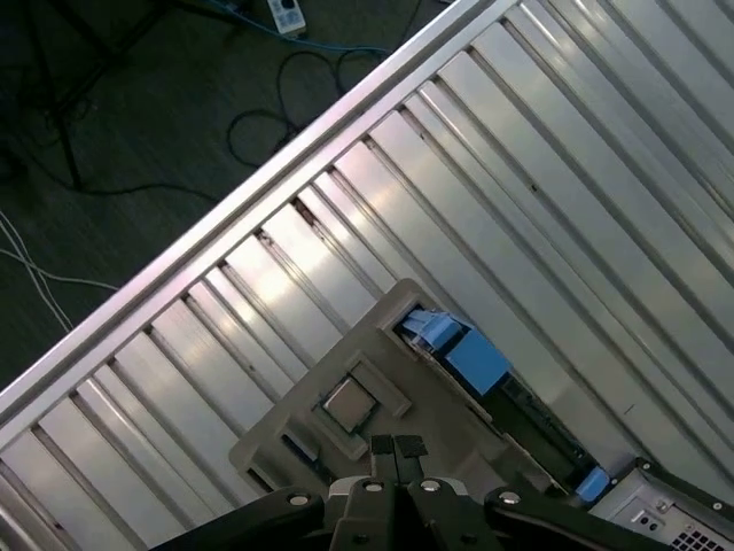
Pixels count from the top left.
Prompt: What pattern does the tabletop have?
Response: Parallel grooves

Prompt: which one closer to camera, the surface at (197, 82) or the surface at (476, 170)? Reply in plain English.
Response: I'd say the surface at (476, 170).

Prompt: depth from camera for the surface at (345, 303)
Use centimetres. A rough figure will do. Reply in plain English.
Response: Around 38 cm.

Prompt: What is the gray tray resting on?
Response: The gray tray is resting on a silver metal table.

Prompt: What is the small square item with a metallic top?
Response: A computer processor chip

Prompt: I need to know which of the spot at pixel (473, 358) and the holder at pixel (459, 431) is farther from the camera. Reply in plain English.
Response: The holder is the farther one.

